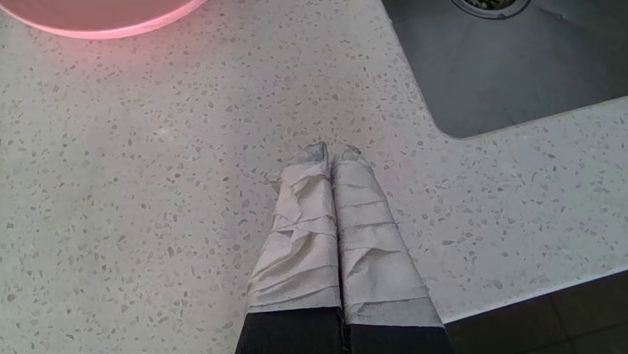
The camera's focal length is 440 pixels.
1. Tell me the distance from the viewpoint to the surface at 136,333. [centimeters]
23.1
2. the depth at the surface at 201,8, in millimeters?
314
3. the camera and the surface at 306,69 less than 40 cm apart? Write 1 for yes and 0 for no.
1
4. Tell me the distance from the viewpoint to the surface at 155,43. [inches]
11.8
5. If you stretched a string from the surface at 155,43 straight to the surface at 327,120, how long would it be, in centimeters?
13.1
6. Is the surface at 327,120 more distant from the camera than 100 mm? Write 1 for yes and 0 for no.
1
